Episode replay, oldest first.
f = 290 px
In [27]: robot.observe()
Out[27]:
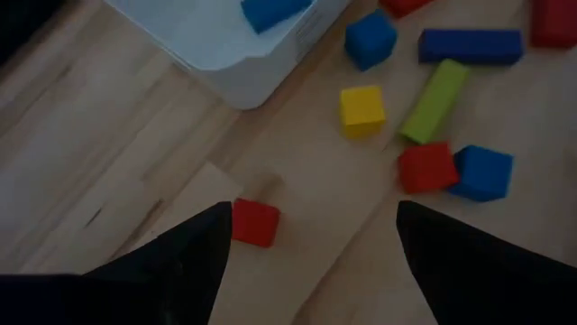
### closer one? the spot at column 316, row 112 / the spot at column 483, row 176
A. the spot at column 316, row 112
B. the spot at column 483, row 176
B

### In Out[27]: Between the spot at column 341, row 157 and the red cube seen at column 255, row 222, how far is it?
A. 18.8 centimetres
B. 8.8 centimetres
B

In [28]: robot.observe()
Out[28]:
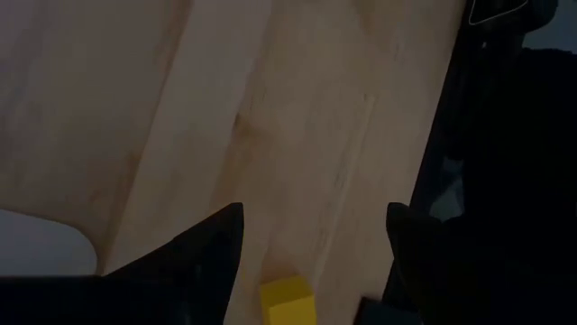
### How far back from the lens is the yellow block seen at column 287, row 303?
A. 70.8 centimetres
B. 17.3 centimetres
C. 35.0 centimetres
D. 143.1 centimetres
B

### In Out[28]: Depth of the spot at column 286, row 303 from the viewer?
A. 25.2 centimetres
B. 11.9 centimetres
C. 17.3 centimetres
C

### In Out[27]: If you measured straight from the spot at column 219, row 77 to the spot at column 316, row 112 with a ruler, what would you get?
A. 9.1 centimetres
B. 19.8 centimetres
A

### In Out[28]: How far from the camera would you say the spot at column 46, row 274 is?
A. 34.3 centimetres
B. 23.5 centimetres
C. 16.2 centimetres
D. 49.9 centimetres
C

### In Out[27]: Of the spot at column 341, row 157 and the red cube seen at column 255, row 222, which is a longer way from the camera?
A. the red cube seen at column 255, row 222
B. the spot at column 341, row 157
B

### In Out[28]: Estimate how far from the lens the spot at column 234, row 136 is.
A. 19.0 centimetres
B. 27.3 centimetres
A

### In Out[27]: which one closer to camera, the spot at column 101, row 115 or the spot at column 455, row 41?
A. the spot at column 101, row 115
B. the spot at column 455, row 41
B

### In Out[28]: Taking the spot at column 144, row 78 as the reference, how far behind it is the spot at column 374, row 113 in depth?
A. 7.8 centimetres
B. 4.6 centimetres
B

